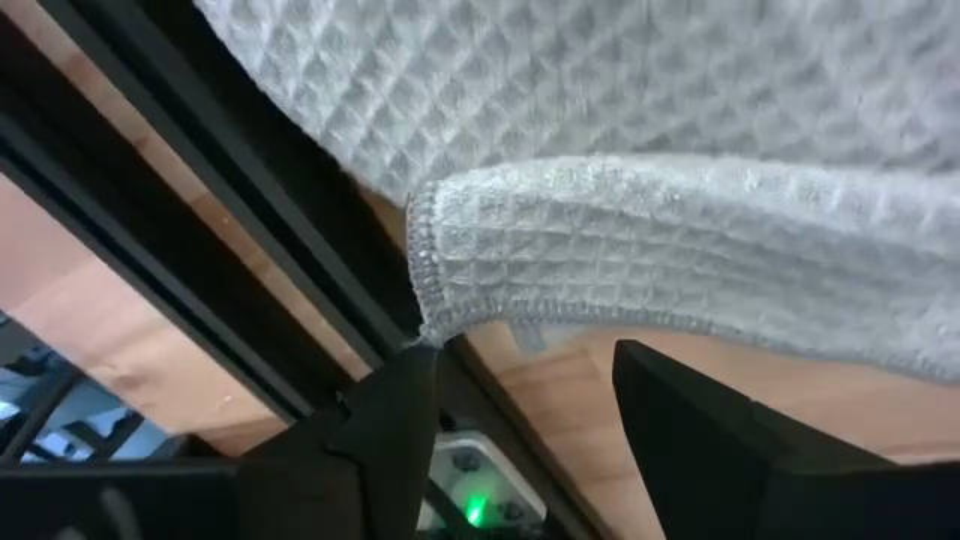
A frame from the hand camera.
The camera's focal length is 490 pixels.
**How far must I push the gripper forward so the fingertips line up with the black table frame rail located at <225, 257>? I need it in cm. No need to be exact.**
5 cm.

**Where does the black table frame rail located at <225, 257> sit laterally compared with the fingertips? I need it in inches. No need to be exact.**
4 in to the left.

